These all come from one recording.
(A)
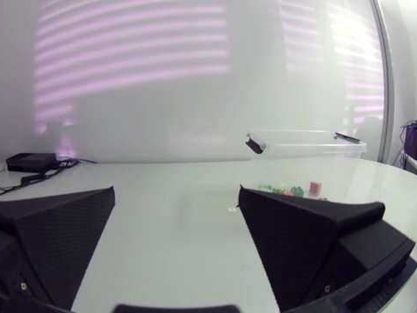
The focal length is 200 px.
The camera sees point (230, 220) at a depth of 422 mm.
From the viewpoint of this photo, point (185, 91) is 746 mm away.
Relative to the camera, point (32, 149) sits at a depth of 675 mm.
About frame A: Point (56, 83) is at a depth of 626 mm.
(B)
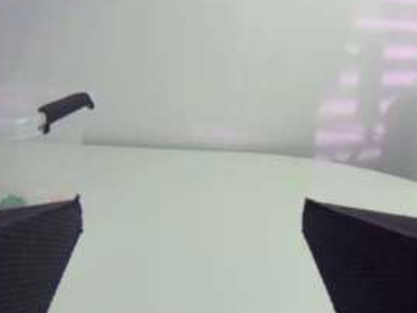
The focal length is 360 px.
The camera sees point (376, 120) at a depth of 835 mm.
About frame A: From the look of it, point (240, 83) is 776 mm from the camera.
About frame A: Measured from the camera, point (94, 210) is 75 mm away.
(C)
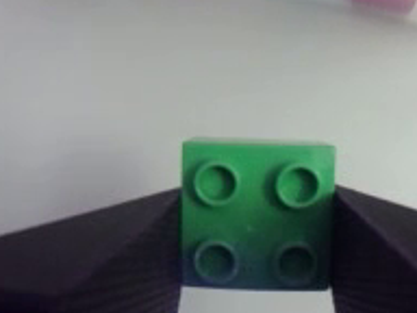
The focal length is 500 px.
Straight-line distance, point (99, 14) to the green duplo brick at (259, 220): 199 mm.
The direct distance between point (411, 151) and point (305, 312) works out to 90 mm.
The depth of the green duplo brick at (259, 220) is 101 mm.
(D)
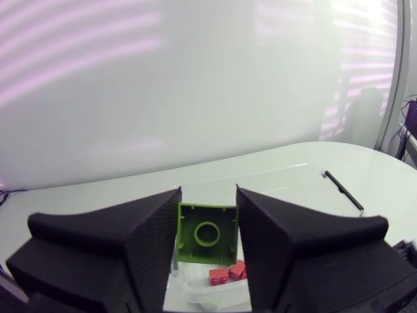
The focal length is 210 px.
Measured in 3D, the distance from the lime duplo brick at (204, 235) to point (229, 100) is 563 mm.
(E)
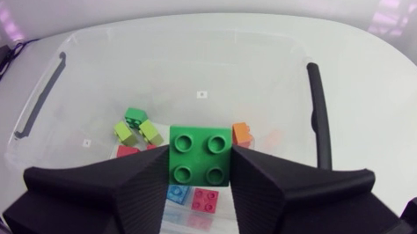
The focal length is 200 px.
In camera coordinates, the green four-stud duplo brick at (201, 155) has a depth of 100 mm.
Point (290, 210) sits 41 mm from the camera.
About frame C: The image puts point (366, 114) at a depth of 226 mm.
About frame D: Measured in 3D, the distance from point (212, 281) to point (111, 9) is 642 mm.
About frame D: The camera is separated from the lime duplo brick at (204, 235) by 103 mm.
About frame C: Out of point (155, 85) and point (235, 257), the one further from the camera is point (155, 85).
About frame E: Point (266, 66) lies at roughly 196 mm from the camera.
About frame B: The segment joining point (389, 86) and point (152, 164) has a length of 607 mm.
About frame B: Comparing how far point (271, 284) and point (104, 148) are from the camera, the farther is point (104, 148).
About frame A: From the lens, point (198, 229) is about 389 mm away.
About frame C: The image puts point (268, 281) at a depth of 102 mm.
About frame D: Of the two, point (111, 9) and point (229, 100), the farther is point (229, 100).
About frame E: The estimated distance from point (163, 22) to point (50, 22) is 452 mm.
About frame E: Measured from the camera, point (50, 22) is 487 mm away.
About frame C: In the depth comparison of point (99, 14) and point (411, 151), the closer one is point (411, 151).
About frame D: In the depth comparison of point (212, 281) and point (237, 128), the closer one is point (212, 281).
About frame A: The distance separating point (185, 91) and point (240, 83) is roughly 232 mm.
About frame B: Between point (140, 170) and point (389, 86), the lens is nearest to point (140, 170).
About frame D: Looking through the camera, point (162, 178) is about 618 mm away.
